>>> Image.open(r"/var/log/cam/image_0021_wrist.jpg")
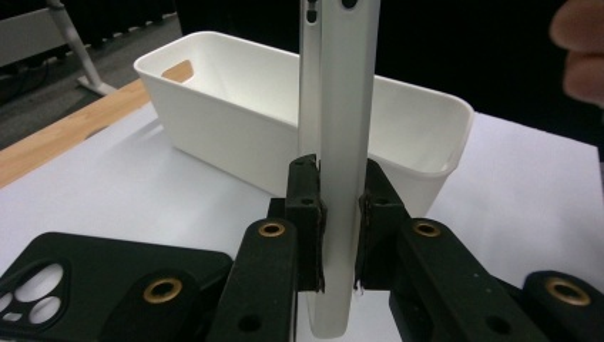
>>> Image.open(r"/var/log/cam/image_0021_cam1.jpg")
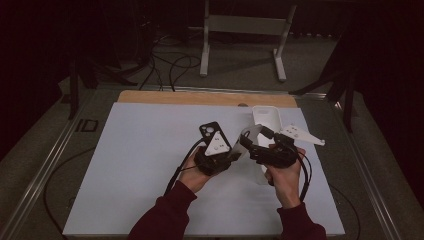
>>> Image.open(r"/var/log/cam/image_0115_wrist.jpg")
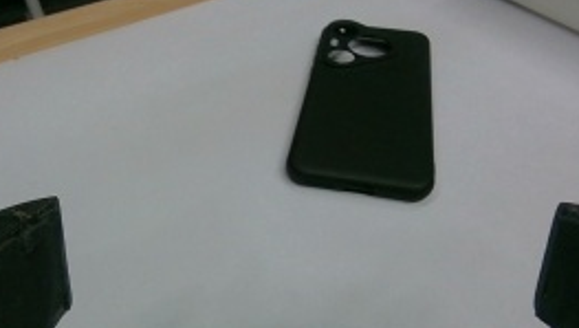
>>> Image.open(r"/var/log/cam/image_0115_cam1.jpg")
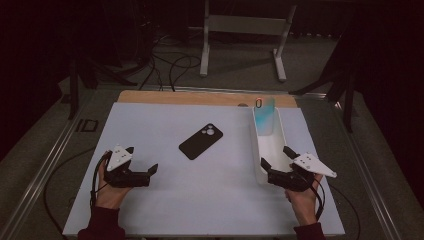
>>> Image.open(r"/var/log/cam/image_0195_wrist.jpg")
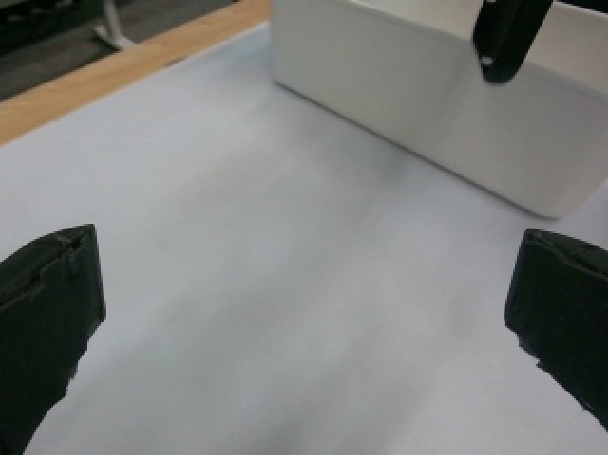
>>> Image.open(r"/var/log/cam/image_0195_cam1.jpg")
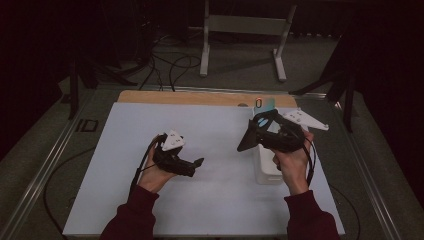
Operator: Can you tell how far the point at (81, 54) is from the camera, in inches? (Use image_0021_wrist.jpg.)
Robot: 57.0 inches
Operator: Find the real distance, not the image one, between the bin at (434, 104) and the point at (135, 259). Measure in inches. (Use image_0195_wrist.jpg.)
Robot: 8.7 inches
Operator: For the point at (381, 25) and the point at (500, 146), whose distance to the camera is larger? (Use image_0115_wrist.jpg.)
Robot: the point at (381, 25)
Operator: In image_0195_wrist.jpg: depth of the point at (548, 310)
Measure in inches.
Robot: 3.3 inches
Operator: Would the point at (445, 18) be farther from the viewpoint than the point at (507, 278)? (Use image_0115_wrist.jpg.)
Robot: yes
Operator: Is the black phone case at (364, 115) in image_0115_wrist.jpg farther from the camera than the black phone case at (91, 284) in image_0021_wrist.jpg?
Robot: yes
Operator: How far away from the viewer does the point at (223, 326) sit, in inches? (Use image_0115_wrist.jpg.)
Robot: 7.7 inches
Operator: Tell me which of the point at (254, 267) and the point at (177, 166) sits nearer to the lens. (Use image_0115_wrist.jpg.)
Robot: the point at (254, 267)
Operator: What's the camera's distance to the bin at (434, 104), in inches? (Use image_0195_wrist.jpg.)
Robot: 11.3 inches
